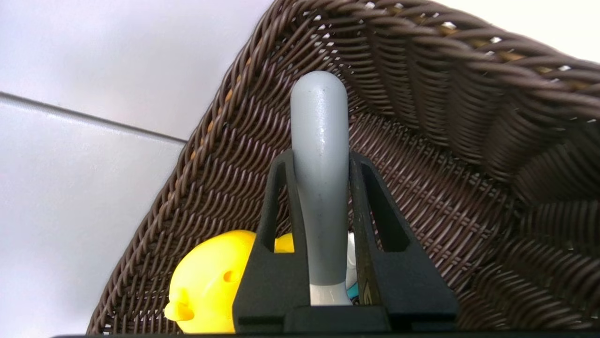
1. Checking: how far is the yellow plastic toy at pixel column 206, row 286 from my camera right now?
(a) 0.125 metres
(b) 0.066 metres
a
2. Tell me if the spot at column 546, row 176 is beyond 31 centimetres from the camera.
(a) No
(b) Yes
a
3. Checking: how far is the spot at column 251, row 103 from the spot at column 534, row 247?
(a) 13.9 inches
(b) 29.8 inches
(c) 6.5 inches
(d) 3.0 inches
c
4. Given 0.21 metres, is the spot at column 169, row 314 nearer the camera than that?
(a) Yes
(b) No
a
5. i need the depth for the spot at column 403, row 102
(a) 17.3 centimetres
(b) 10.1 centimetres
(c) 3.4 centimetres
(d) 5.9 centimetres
a
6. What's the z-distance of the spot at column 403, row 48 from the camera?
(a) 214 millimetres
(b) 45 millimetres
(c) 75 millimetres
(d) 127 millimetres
d
